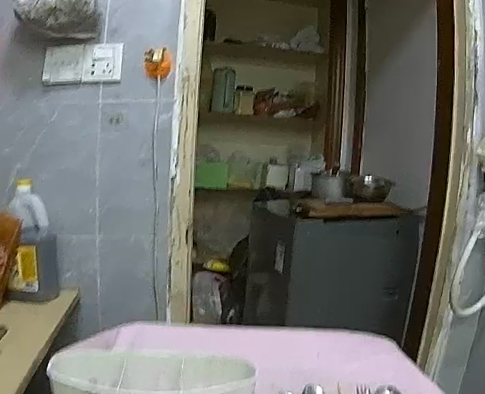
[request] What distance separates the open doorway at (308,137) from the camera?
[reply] about 2.358 metres
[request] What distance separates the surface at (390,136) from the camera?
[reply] about 1.762 metres
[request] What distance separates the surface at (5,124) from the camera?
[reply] about 0.840 metres
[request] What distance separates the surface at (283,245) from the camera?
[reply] about 1.431 metres
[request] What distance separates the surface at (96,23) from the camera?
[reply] about 0.826 metres
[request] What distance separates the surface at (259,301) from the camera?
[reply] about 1.663 metres
